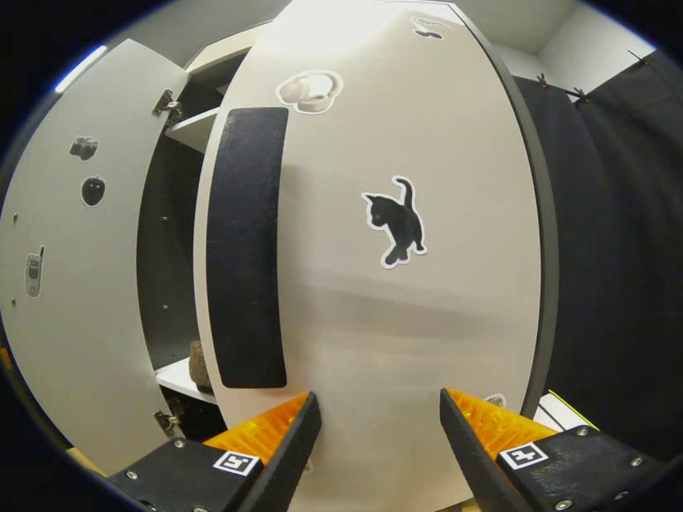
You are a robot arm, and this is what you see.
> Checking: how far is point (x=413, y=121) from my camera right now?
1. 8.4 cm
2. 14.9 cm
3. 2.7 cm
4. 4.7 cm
2.
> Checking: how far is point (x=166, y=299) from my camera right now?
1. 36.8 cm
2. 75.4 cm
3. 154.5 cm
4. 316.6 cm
1.
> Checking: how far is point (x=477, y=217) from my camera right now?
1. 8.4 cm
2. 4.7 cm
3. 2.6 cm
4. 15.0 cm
4.
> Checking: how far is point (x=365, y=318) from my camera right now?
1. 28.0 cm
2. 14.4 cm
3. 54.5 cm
2.
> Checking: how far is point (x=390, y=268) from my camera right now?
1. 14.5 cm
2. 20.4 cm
1.
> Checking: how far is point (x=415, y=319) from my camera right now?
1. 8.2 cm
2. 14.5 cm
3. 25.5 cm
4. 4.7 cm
2.
